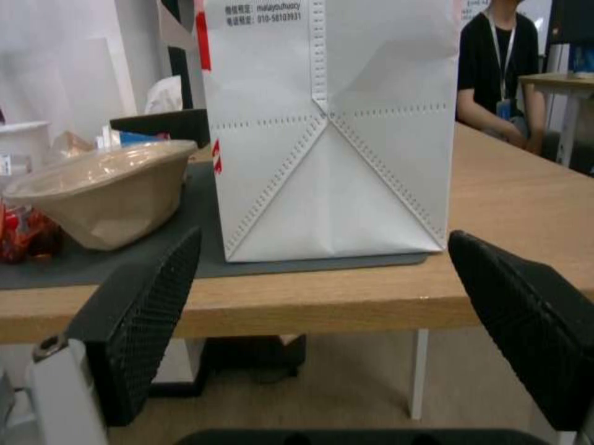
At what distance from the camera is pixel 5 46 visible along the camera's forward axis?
0.81 metres

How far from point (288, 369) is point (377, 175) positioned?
107.1cm

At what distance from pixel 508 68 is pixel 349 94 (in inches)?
69.52

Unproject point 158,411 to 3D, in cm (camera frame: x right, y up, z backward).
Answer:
(-51.4, -51.8, -108.2)

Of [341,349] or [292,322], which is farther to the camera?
[341,349]

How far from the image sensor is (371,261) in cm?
23.9

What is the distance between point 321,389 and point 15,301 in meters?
1.00

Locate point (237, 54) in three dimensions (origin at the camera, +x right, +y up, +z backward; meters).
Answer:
(-0.047, 0.095, -0.223)

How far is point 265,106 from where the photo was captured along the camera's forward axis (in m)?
0.23

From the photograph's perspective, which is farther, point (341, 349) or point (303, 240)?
point (341, 349)

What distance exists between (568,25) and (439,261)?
3.912 feet

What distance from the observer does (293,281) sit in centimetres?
22.6

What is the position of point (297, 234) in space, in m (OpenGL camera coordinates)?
(-0.001, -0.007, -0.248)

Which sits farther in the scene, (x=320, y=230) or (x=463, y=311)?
(x=320, y=230)

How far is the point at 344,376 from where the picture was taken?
114.0cm

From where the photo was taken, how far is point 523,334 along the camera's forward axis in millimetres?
81

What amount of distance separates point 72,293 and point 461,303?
30.4 cm

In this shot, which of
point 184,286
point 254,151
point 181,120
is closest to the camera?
point 184,286

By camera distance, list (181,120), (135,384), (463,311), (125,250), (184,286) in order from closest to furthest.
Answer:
(135,384) → (184,286) → (463,311) → (125,250) → (181,120)

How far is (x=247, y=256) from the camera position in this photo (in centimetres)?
25.5

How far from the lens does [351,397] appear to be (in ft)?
3.51

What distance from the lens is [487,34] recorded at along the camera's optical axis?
4.973ft

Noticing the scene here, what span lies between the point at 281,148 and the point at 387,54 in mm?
93
